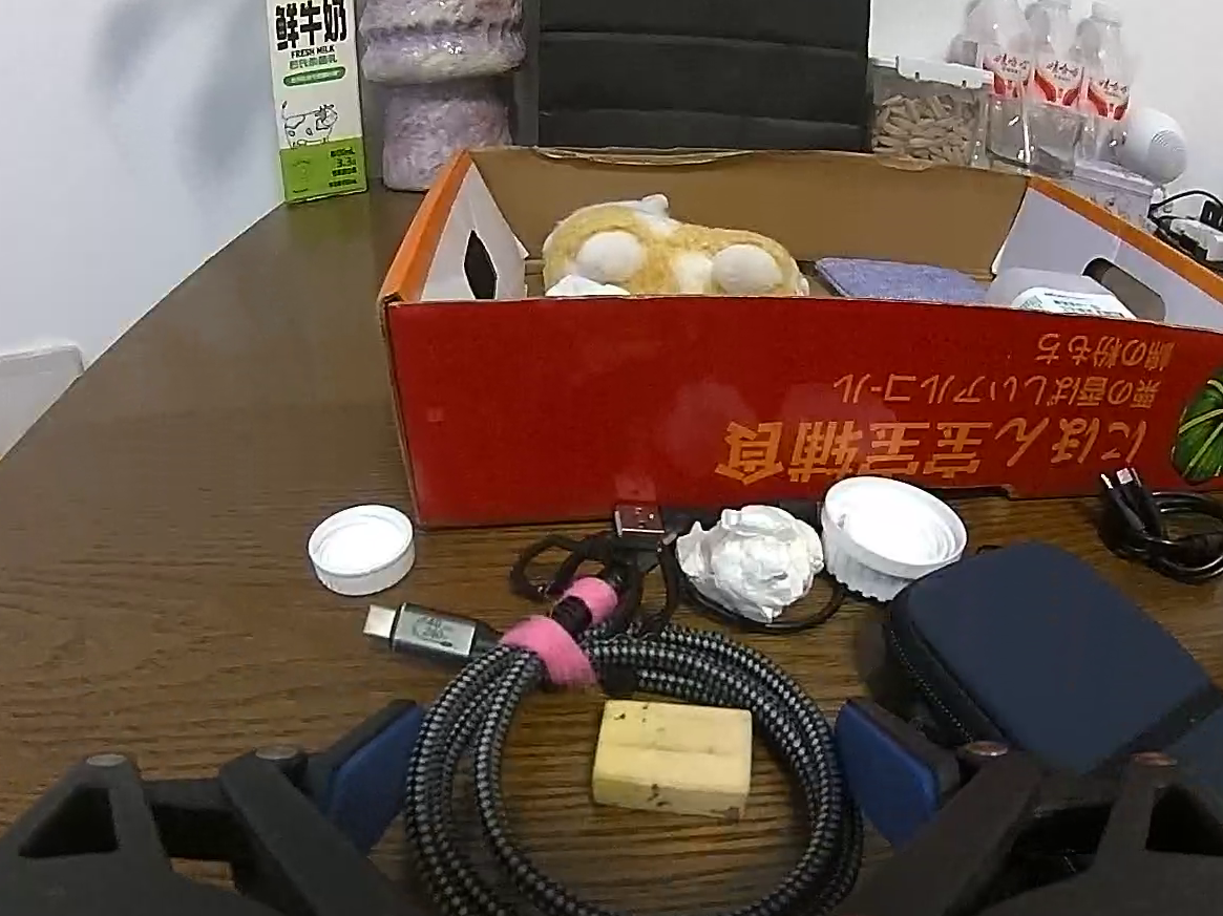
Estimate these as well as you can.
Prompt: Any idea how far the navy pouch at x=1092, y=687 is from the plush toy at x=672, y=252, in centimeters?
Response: 21.6 centimeters

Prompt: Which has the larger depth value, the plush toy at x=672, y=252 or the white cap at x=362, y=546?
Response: the plush toy

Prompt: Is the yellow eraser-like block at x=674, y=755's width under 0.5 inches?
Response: no

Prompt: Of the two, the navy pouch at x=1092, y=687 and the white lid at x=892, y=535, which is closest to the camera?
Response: the navy pouch

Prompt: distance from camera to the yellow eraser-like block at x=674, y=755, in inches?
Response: 6.0 inches

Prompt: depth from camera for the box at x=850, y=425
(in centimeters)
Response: 21.6 centimeters

